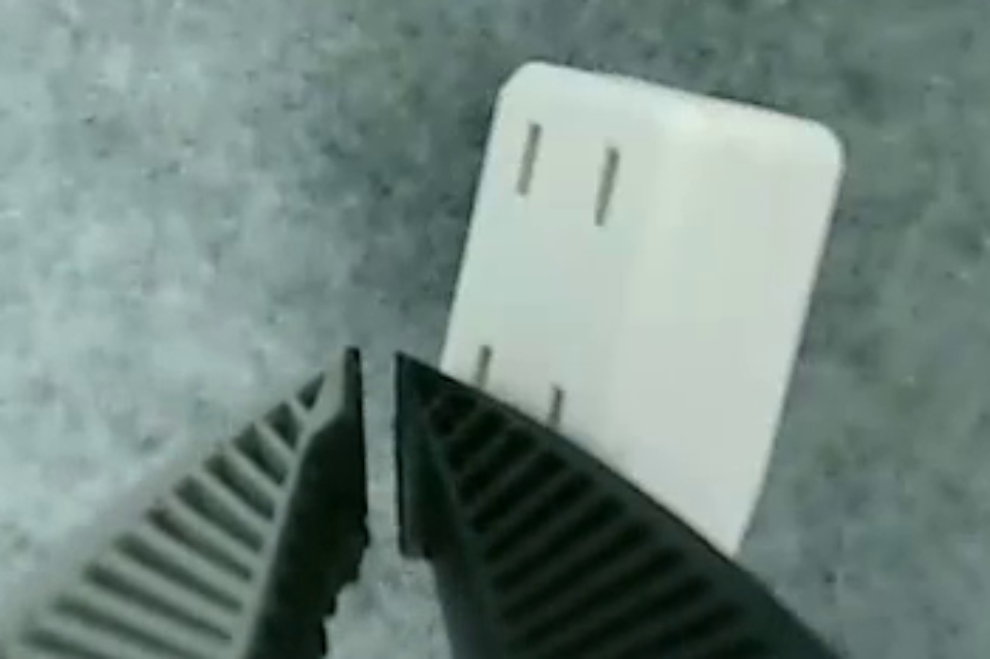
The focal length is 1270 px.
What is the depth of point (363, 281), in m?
0.136
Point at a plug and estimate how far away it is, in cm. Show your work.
Position in the image: (651, 222)
Edges: (591, 450), (681, 90)
Span in the image = sqrt((681 - 591)^2 + (450 - 90)^2) = 371 px
Real span: about 3.1 cm
Depth = focal length * real span / span in the image = 1270 * 3.1 / 371 = 10.6 cm
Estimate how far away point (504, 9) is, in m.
0.132
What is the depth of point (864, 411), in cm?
14.4
